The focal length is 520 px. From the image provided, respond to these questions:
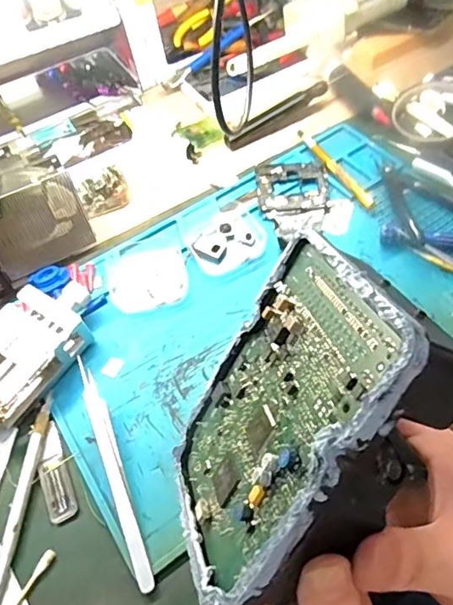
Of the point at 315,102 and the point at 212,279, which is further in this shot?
the point at 315,102

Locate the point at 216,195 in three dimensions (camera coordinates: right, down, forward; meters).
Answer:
(-0.009, -0.101, 0.486)

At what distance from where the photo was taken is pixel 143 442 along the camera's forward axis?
1.175 ft

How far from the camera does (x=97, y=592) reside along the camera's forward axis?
12.12 inches

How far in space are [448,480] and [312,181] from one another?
32.2cm

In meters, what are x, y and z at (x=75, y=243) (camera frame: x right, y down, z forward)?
(-0.132, -0.052, 0.459)

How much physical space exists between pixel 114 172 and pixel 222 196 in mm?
117

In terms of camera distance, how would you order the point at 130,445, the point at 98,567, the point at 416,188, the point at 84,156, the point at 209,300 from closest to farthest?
the point at 98,567 → the point at 130,445 → the point at 209,300 → the point at 416,188 → the point at 84,156

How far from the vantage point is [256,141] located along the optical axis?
53.3cm

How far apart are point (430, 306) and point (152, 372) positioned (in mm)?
218

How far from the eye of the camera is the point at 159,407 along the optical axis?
373 millimetres

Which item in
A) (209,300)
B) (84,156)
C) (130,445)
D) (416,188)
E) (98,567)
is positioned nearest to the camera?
(98,567)

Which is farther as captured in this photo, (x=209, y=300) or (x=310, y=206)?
(x=310, y=206)

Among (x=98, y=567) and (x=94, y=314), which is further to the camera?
(x=94, y=314)

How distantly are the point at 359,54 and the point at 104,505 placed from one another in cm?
55.2

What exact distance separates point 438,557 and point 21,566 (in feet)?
0.82

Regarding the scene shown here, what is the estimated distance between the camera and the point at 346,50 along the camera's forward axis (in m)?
0.61

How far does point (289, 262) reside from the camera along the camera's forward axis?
0.23 m

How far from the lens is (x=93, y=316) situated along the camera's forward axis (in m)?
0.42

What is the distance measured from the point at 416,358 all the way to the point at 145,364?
27.1 cm

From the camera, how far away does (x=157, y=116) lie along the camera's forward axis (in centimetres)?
57.3

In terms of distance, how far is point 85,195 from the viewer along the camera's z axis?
0.50 metres

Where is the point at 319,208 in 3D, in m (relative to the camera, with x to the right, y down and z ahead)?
(0.085, -0.085, 0.464)
